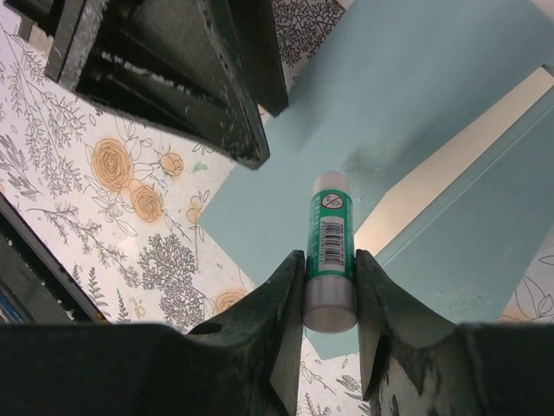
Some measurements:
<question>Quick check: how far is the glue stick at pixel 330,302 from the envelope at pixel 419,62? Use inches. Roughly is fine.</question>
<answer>5 in</answer>
